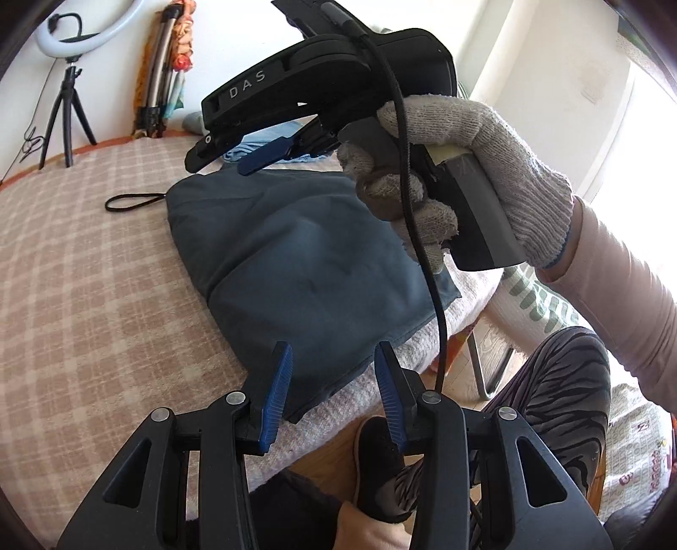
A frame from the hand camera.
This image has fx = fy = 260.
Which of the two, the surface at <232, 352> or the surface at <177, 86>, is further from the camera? The surface at <177, 86>
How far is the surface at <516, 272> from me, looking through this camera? 41.5 cm
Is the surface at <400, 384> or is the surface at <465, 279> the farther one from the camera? The surface at <465, 279>
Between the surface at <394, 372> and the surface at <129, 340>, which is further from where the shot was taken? The surface at <129, 340>
